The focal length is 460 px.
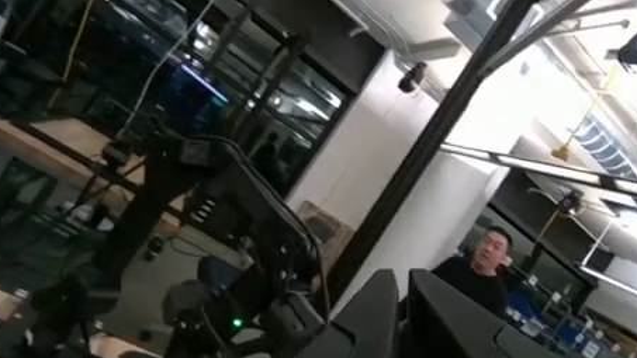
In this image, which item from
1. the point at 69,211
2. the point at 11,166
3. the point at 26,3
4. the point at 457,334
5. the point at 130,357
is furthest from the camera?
the point at 26,3

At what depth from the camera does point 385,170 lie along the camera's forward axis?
4.78 m

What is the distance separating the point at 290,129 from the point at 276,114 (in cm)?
22.3

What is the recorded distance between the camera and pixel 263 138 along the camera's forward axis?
4.93 meters

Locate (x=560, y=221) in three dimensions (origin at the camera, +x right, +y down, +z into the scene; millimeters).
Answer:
(2729, 470, 4870)

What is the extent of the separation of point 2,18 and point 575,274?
19.014 feet

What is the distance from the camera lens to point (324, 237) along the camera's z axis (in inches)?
106.36

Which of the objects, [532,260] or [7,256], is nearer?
[7,256]

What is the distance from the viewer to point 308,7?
4977 millimetres

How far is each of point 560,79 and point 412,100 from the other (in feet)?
5.77

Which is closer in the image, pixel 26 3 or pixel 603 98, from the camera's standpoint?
pixel 603 98

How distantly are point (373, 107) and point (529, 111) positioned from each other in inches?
67.80

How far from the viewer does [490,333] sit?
0.07 meters

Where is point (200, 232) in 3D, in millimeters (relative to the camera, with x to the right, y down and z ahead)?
(-589, 273, 2355)

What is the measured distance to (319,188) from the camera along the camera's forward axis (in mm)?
4732

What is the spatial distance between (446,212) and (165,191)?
13.573 ft

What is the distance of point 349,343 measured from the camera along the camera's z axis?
0.07 meters

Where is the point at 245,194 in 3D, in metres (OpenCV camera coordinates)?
(-0.097, 0.022, 0.627)

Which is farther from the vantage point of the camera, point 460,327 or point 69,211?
point 69,211

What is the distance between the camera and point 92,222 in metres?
3.12

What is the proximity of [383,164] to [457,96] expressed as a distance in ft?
13.10

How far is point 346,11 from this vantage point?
4.85 metres

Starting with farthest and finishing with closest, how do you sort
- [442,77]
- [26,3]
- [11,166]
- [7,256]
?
[442,77], [26,3], [7,256], [11,166]
